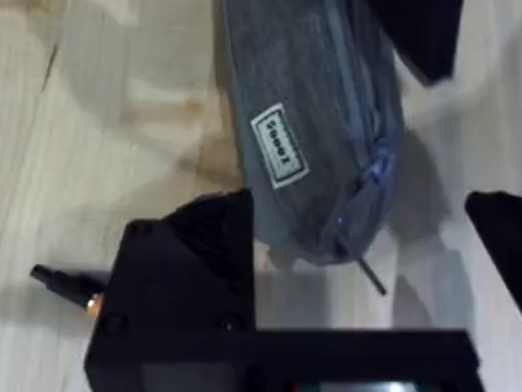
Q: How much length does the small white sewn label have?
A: 3.7 cm
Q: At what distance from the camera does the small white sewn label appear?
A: 21.8 cm
